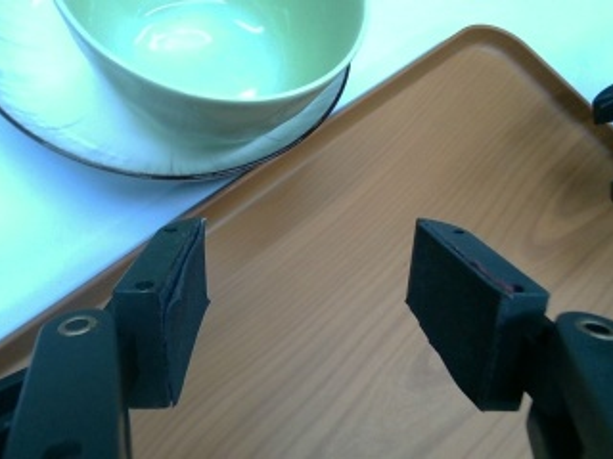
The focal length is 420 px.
**What's the distance to the point at x=533, y=109 from the camera position in cm? A rough figure will do. Don't use digits.**
Twenty-eight centimetres

**Farther one, the point at x=217, y=41 or the point at x=518, y=305?**
The point at x=217, y=41

**Compare the point at x=138, y=136 with the point at x=401, y=132: which one is closer to the camera?**
The point at x=138, y=136

